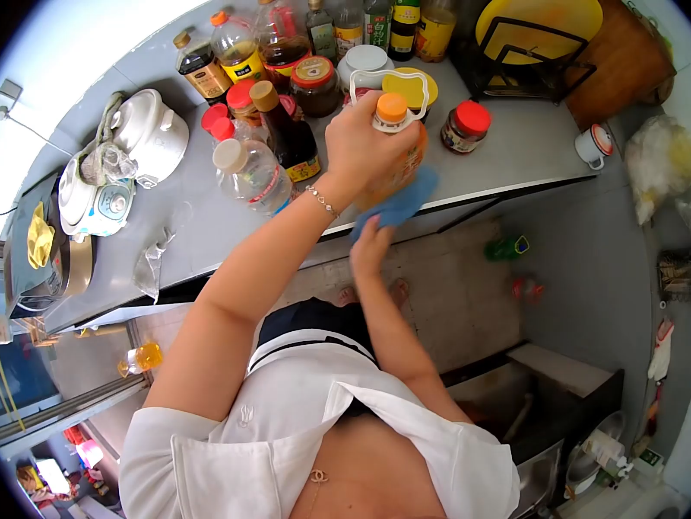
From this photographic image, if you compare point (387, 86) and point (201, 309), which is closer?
point (201, 309)

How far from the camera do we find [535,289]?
96.5 centimetres

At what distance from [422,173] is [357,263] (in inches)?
7.43

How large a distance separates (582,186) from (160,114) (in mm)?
1228

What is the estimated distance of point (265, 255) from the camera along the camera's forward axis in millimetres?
260

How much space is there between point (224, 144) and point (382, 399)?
0.313 m

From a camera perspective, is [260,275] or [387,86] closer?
[260,275]

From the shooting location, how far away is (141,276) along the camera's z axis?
556 mm

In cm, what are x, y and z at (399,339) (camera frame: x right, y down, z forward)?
(7.9, 11.9, 37.9)

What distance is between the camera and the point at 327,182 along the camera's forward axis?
0.262m

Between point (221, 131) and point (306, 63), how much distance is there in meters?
0.241

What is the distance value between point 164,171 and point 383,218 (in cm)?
55.5

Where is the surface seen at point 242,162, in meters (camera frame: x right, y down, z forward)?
(-0.123, -0.114, 0.282)

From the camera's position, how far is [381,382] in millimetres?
252

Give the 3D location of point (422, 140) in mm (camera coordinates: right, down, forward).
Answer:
(88, -139, 278)

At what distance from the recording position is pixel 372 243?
1.350 feet

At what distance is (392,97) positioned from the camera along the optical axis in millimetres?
222

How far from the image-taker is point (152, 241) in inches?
22.04

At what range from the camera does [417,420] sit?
0.598 ft

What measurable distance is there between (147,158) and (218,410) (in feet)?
1.883
